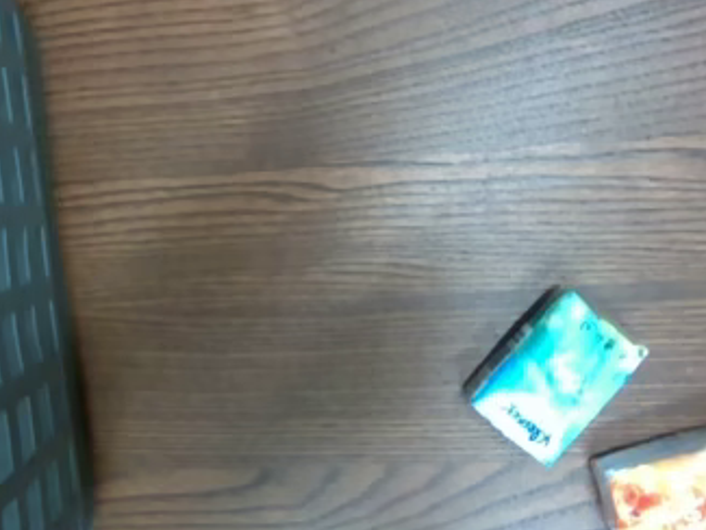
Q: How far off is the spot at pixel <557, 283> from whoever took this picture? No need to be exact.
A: 37 cm.
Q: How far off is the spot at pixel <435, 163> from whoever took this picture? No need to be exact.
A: 37 cm.
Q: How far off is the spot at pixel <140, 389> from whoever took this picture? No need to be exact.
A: 38 cm.
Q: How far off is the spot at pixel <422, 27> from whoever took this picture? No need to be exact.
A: 36 cm.
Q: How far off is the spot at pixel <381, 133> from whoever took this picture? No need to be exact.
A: 37 cm.
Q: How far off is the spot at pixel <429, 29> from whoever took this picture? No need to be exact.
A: 36 cm.
